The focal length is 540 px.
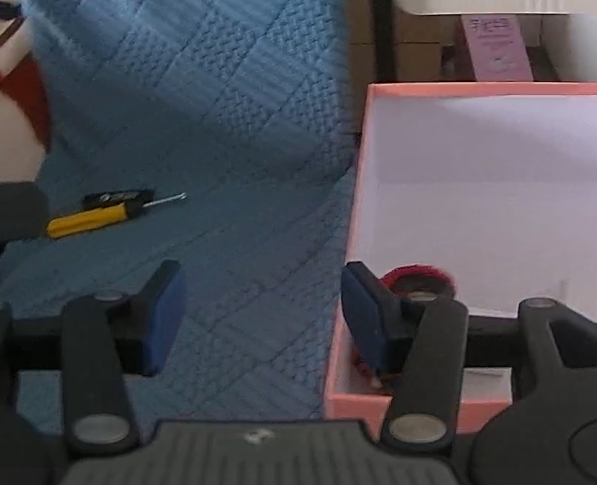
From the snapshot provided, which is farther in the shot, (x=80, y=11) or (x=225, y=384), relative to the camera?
(x=80, y=11)

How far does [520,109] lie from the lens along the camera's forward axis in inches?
19.10

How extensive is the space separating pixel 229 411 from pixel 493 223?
0.301 m

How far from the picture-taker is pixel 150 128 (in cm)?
58.0

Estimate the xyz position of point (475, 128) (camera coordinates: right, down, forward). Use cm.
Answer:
(17.6, -10.8, 50.6)

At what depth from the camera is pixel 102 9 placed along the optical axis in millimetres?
502

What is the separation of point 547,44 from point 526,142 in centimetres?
109.3

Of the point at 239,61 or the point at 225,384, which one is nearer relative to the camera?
the point at 225,384

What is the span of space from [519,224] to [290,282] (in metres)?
0.229

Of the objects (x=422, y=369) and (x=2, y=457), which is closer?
(x=2, y=457)

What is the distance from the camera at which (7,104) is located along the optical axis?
1.752ft

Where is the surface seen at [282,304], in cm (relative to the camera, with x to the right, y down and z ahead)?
(-1.3, 5.4, 46.8)

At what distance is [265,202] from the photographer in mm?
571

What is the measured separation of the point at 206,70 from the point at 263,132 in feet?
0.295

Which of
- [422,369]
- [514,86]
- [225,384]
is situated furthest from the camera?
[514,86]

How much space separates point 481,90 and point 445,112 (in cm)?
4.1

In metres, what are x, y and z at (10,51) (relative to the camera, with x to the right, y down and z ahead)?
(-0.345, -0.218, 0.549)

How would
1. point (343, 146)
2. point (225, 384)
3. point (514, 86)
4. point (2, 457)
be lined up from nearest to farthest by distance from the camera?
1. point (2, 457)
2. point (225, 384)
3. point (514, 86)
4. point (343, 146)

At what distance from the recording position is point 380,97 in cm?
49.4

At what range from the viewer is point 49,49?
1.735 ft

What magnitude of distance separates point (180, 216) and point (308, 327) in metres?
0.208

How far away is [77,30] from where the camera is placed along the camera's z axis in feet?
1.690

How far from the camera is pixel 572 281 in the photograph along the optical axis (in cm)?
43.9
